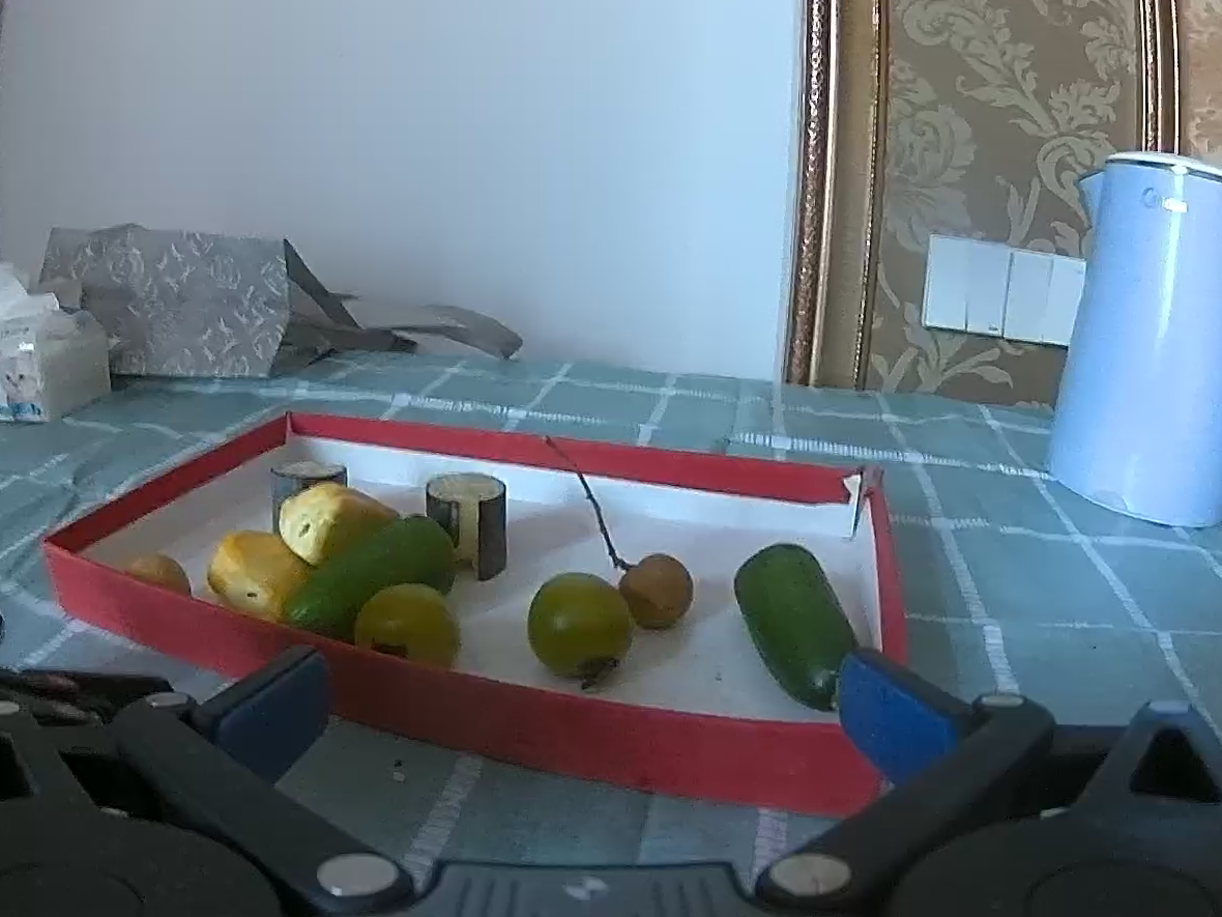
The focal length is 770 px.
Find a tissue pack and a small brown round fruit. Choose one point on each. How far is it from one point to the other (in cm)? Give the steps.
Tissue pack: at (39, 367), depth ≈ 48.1 cm
Small brown round fruit: at (656, 586), depth ≈ 27.3 cm
Gap across the image ≈ 45.6 cm
Depth gap = 48.1 - 27.3 = 20.8 cm
Total distance = sqrt(gap across the image^2 + depth gap^2) = sqrt(45.6^2 + 20.8^2) = 50.1 cm
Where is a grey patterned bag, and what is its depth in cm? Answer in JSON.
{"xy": [195, 306], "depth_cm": 58.7}
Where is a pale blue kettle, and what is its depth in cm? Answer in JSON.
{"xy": [1162, 413], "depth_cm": 38.2}
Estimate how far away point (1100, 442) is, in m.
0.419
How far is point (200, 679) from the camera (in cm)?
23.8
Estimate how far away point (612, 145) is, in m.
0.777
